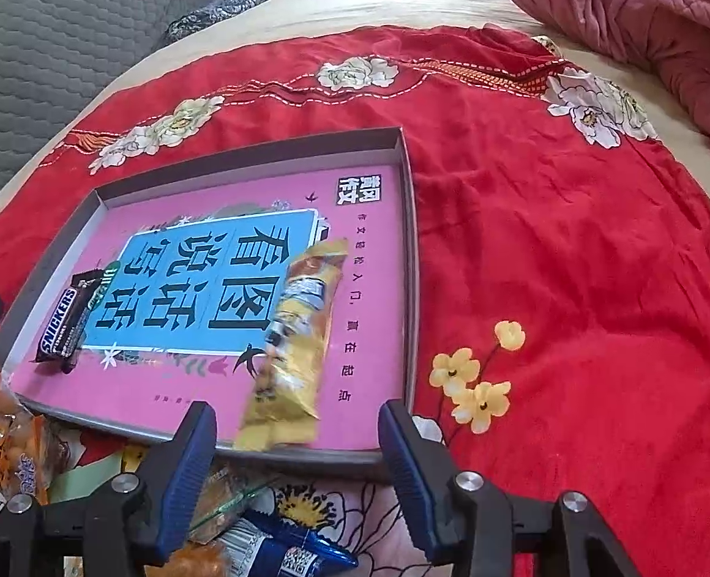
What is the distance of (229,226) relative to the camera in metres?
0.26

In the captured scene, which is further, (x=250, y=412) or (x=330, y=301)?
(x=330, y=301)

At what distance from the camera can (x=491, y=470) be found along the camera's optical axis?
0.13 m

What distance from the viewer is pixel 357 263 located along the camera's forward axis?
21.5cm

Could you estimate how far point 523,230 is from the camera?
8.18 inches

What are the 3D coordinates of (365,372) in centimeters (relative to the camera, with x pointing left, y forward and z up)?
(-0.5, 16.9, -3.8)

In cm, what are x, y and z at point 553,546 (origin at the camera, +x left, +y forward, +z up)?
(-4.7, 6.0, -5.5)

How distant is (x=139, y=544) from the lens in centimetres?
5.2

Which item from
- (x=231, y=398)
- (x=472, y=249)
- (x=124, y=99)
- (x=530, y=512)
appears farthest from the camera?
(x=124, y=99)

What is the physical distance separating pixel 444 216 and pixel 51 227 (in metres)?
0.40

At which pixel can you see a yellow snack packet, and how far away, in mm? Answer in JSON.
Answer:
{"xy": [298, 343], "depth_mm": 153}

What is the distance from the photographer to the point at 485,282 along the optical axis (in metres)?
0.19

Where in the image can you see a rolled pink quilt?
(672, 19)

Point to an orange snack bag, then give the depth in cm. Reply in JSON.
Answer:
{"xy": [11, 447], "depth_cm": 11.8}

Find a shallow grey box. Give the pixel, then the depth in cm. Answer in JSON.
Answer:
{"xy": [412, 276], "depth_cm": 17.3}

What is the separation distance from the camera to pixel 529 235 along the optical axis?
205mm

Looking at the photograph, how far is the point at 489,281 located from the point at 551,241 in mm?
53

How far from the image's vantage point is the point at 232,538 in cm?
11.4

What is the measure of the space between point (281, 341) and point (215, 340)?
0.215ft

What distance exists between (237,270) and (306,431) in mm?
132

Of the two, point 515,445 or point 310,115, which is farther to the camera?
point 310,115
